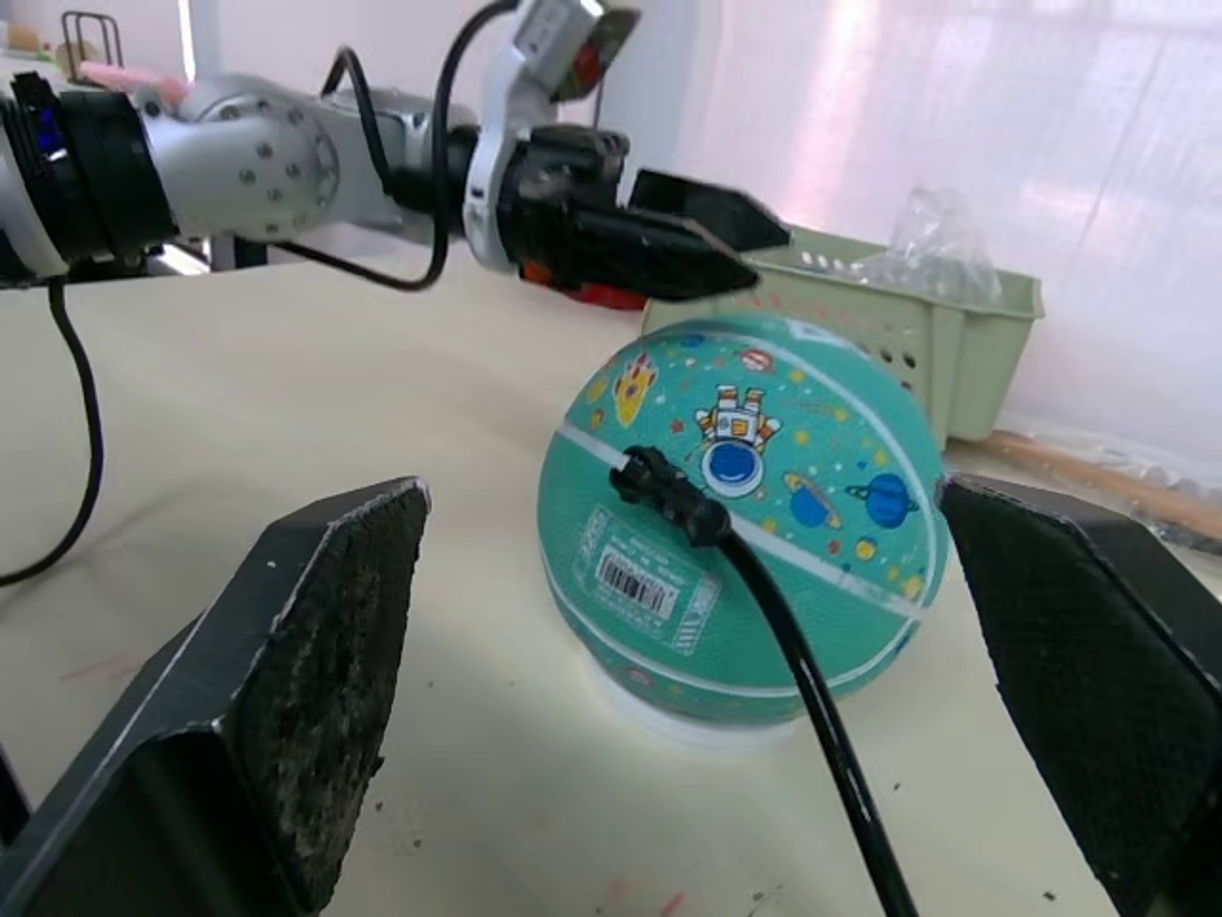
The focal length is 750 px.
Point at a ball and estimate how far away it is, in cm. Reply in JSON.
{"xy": [791, 428], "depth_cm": 26.4}
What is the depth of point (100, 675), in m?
0.296
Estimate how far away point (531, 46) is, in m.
0.280
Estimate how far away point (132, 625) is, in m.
0.321
